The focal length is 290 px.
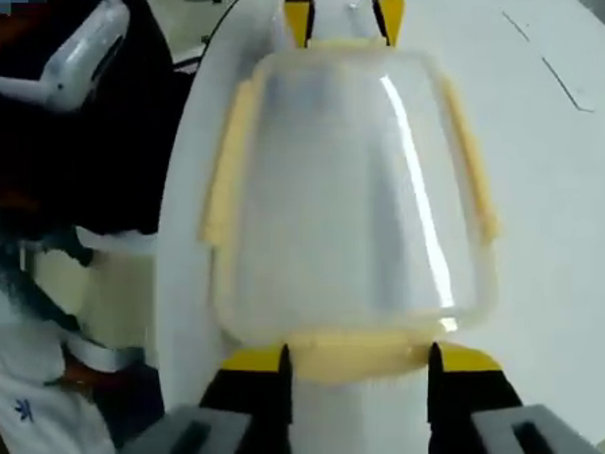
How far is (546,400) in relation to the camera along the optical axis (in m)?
0.152

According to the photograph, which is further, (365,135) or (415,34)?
(415,34)

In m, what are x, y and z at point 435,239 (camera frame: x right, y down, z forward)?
(0.114, 0.011, 0.226)

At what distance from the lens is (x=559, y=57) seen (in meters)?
0.290

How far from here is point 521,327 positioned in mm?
185

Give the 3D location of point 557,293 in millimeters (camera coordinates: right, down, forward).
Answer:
(238, 68, 185)

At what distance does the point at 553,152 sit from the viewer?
23.4 cm

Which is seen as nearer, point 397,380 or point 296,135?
point 397,380

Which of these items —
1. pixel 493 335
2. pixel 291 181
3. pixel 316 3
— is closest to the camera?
pixel 493 335

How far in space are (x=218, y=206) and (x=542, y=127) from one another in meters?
0.374

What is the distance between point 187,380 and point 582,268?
412 mm

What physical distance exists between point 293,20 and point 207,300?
9.68 inches

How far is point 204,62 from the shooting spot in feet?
1.237

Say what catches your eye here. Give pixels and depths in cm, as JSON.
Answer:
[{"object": "box", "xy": [349, 192], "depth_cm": 25.5}]

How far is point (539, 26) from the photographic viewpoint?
0.330 m

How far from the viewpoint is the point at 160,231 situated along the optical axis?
0.280 metres

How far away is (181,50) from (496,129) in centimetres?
217.2

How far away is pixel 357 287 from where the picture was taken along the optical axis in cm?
22.5
